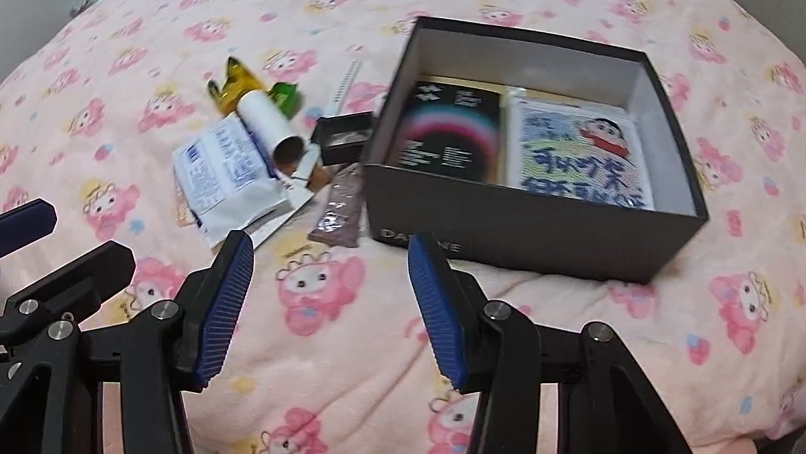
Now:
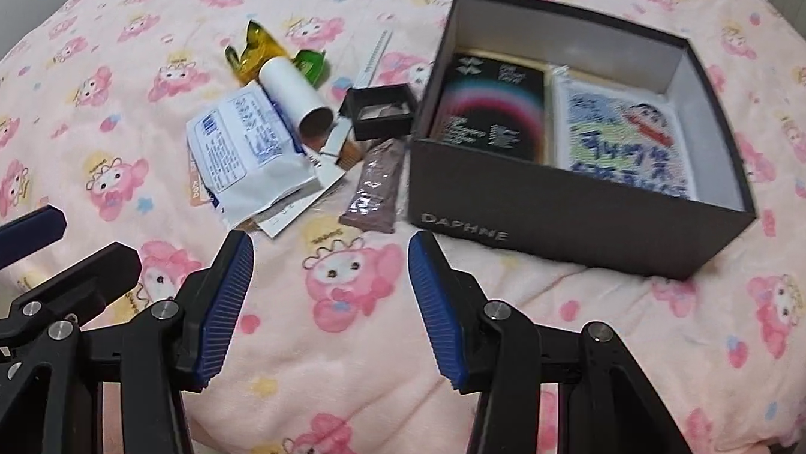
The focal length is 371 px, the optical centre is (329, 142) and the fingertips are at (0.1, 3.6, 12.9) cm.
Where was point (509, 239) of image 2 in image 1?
[462, 251]
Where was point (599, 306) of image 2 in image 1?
[552, 310]
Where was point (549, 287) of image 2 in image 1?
[502, 294]
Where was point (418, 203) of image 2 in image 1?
[376, 221]
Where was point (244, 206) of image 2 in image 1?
[224, 226]
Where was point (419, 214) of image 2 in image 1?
[379, 230]
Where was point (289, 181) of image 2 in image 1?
[264, 203]
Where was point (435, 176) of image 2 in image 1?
[389, 197]
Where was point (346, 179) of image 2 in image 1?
[314, 200]
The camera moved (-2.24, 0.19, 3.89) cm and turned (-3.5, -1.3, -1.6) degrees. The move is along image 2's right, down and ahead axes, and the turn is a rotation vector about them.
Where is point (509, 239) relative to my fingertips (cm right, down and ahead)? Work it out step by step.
Same point in image 1: (462, 251)
Lens distortion: too large to triangulate
Depth: about 26.4 cm
Right of the camera: about 14.4 cm
Down from the camera: about 7.8 cm
From the fingertips = (right, down, depth) - fingertips = (14.4, 7.8, 26.4) - (0.1, 3.6, 12.9) = (14.3, 4.2, 13.5) cm
Between the fingers? no
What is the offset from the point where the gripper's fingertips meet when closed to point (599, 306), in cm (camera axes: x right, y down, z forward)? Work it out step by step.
Same point in image 1: (552, 310)
Lens distortion: too large to triangulate
Depth: about 21.4 cm
Right of the camera: about 21.4 cm
Down from the camera: about 13.0 cm
From the fingertips = (right, down, depth) - fingertips = (21.4, 13.0, 21.4) - (0.1, 3.6, 12.9) = (21.3, 9.4, 8.5) cm
Between the fingers? no
